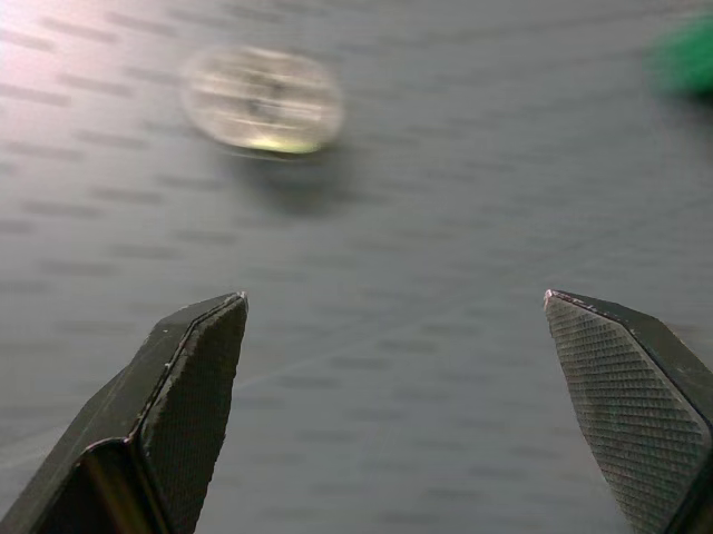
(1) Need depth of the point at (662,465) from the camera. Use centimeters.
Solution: 6.5
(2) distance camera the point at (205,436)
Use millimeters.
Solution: 77
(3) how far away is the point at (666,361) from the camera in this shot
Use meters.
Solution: 0.067
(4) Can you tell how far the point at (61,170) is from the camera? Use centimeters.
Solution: 21.6
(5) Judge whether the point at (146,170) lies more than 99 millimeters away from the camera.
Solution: Yes
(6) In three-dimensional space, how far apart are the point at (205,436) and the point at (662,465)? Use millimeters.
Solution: 73
